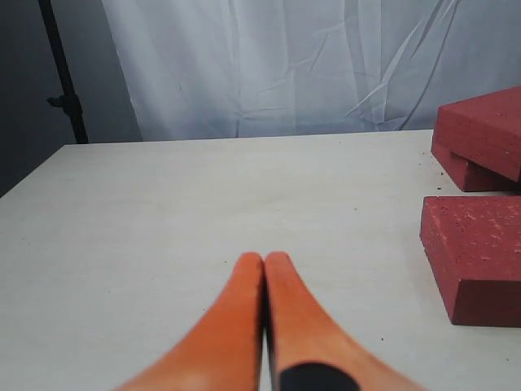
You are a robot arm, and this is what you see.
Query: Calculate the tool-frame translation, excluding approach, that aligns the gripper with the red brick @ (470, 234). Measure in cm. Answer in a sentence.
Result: Move the gripper 17.9 centimeters to the right and 9.5 centimeters down.
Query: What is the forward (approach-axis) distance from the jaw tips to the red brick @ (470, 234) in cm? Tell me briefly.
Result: About 20.5 centimeters.
